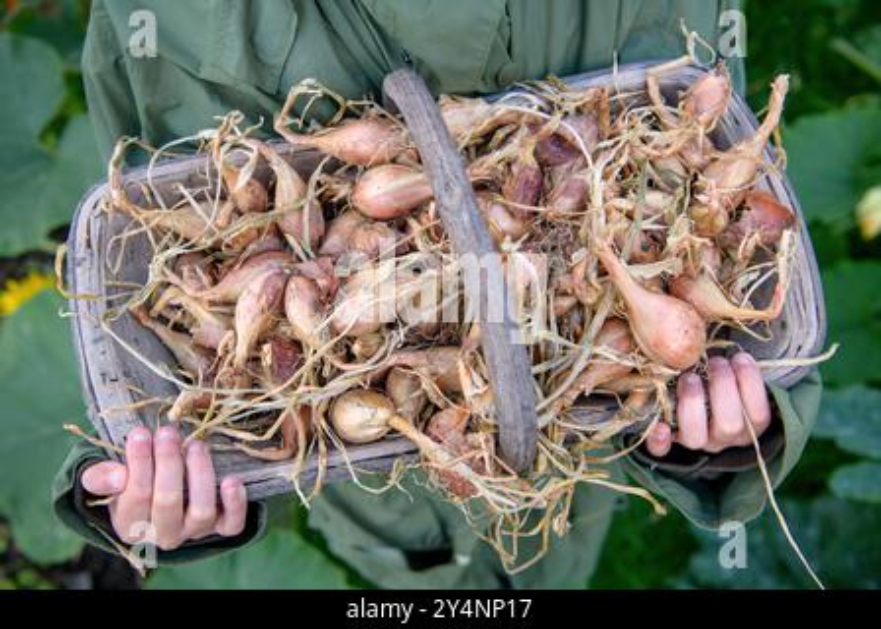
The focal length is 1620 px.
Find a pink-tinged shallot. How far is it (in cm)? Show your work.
Location: (356, 140)
Opposite edges: (276, 128), (411, 148)
Span in pixels = sqrt((411 - 276)^2 + (148 - 128)^2) = 136 px
Actual span: about 7.5 cm
Depth = focal length * actual span / span in pixels = 1620 * 7.5 / 136 = 89.3 cm
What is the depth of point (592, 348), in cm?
86.0
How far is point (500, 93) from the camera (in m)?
0.93
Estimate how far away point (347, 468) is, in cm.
87.4
